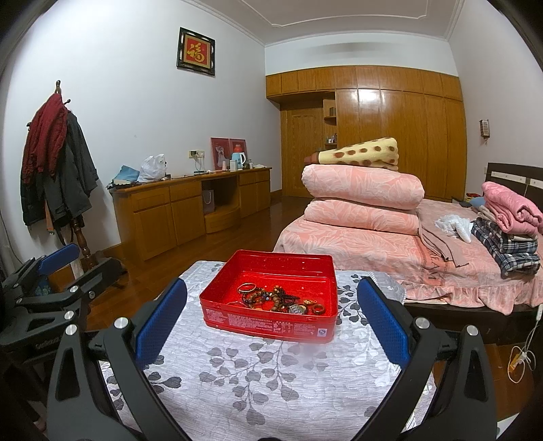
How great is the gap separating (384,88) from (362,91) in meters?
0.382

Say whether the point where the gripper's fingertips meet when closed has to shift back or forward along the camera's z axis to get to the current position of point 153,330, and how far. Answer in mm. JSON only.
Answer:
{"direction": "back", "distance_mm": 60}

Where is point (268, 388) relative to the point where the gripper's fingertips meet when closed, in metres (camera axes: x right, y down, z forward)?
(-0.006, 0.203, 0.101)

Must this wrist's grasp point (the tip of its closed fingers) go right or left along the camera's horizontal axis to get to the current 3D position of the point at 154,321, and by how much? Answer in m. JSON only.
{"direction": "left", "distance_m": 0.051}

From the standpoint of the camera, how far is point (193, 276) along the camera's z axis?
0.529 meters

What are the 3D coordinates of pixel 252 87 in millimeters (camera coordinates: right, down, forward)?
(-349, -2339, 3061)

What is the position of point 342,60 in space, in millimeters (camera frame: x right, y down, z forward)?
(1198, -2782, 2634)

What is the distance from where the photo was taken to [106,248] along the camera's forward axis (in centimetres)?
149.3

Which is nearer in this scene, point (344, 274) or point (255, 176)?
point (344, 274)

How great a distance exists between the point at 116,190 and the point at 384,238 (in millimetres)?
1871

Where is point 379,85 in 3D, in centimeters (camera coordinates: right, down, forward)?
(171.0, -219.8, 248.5)

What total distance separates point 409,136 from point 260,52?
3.088 metres

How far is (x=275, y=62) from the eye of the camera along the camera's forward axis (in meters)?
3.165

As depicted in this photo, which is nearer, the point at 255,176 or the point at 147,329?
the point at 147,329

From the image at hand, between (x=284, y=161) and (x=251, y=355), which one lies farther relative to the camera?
(x=284, y=161)

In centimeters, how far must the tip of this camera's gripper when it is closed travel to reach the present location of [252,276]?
43.1

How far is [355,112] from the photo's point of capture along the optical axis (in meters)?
2.822

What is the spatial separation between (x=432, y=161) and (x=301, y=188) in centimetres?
254.2

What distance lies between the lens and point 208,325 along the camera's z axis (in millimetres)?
356

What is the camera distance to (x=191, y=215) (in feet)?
6.149

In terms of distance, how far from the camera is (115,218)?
1565 millimetres

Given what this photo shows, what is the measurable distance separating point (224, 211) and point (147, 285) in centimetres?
119.2

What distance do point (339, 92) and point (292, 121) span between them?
1239mm

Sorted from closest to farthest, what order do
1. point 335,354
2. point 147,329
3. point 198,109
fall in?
point 147,329, point 335,354, point 198,109

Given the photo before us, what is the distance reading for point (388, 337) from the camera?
0.072 m

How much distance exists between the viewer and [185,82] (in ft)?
6.354

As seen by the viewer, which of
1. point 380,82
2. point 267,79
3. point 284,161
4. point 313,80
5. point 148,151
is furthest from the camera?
point 284,161
